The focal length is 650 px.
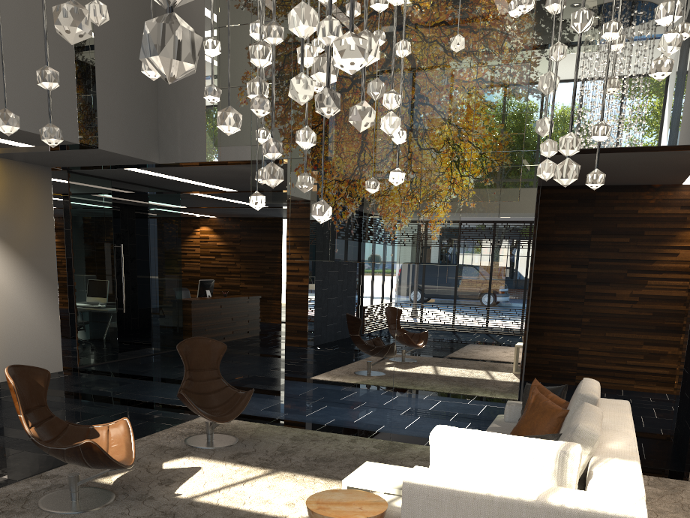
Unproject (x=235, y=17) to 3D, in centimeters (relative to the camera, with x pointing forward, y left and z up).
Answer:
(709, 110, 233)

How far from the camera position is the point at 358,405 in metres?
7.49

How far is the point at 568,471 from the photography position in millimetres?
2780

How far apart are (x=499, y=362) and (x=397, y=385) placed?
3.91ft

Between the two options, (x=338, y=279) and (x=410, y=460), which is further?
(x=338, y=279)

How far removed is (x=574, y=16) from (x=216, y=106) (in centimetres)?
636

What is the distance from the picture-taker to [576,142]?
114cm

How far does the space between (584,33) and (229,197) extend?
7.56 metres

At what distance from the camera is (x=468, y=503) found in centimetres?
271

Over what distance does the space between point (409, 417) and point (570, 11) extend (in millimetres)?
4233

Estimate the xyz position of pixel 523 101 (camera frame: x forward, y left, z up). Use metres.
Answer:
(6.03, -1.54, 1.31)

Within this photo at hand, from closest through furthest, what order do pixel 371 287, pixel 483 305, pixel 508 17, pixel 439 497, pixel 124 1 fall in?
1. pixel 439 497
2. pixel 508 17
3. pixel 483 305
4. pixel 371 287
5. pixel 124 1

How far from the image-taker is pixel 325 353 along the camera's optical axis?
7.67 meters

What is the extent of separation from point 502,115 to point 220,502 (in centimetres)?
409

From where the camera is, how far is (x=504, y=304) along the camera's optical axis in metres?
6.92

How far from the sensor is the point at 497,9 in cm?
614

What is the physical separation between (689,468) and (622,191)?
16.5 ft

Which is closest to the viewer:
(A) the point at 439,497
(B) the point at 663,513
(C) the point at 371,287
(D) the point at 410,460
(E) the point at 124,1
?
(A) the point at 439,497

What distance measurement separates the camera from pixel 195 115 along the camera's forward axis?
835cm

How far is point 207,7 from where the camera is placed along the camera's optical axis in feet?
27.2

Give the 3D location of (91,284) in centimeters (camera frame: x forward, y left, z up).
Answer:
(980, 381, -39)

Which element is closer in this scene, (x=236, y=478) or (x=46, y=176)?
(x=236, y=478)

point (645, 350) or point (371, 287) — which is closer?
point (371, 287)
